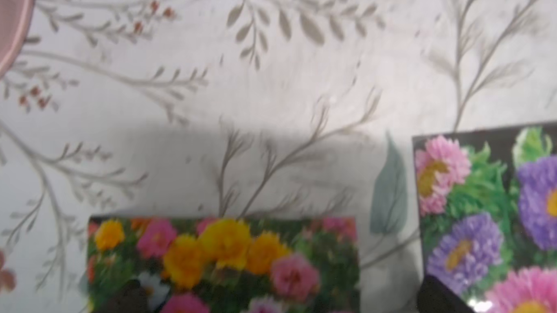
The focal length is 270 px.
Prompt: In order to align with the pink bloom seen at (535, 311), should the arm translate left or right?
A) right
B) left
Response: A

